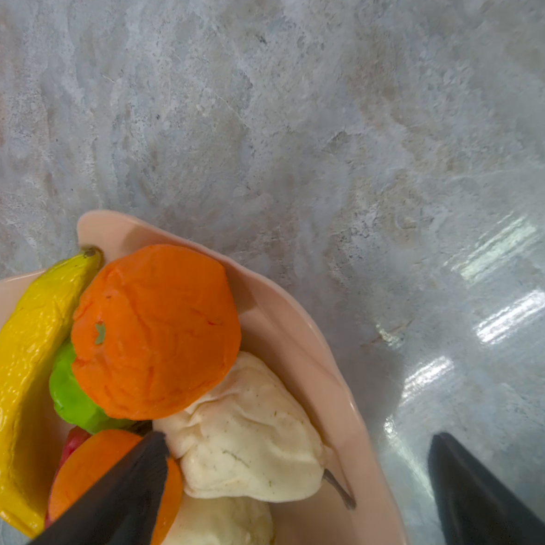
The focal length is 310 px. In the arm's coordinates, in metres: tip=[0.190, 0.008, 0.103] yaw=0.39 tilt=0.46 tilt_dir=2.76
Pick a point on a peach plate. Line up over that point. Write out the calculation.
Peach plate: pixel (323, 525)
Where the gripper would land: (328, 380)
Offset right in the image ≈ -0.005 m
Offset up in the image ≈ -0.082 m
Image right, in the arm's axes = (cos(yaw), sin(yaw)) = (cos(0.39), sin(0.39)) = (0.925, 0.380)
Image up, in the arm's axes = (-sin(yaw), cos(yaw)) = (-0.380, 0.925)
Move = offset right × image right + offset up × image up = -0.005 × (0.925, 0.380) + (-0.082) × (-0.380, 0.925) = (0.027, -0.078) m
New position = tip + move = (0.190, 0.008) + (0.027, -0.078) = (0.217, -0.070) m
Length of the move = √(0.027² + (-0.078)²) = 0.083 m
Lined up before the move (within 0.02 m)? 0.083 ≥ 0.02, so no
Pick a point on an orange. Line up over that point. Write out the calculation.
Orange: pixel (156, 330)
Where the gripper would land: (328, 380)
Offset right in the image ≈ -0.051 m
Offset up in the image ≈ 0.029 m
Image right, in the arm's axes = (cos(yaw), sin(yaw)) = (cos(0.39), sin(0.39)) = (0.925, 0.380)
Image up, in the arm's axes = (-sin(yaw), cos(yaw)) = (-0.380, 0.925)
Move = offset right × image right + offset up × image up = -0.051 × (0.925, 0.380) + 0.029 × (-0.380, 0.925) = (-0.058, 0.007) m
New position = tip + move = (0.190, 0.008) + (-0.058, 0.007) = (0.132, 0.015) m
Length of the move = √((-0.058)² + 0.007²) = 0.058 m
Lined up before the move (within 0.02 m)? 0.058 ≥ 0.02, so no
